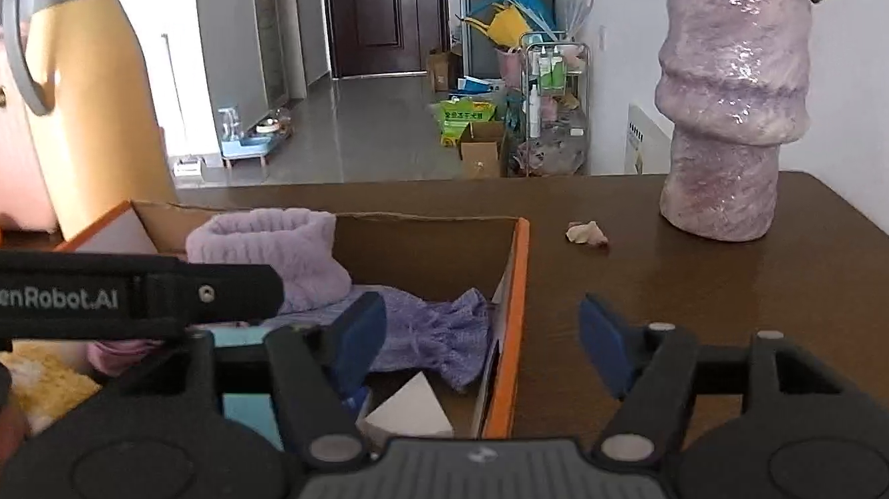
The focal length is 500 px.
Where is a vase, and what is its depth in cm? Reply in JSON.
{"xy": [733, 87], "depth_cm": 32.2}
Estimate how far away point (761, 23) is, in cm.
29.7
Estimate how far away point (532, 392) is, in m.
0.254
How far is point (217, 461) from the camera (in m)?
0.048
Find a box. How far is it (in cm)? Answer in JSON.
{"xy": [481, 147], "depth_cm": 201.3}
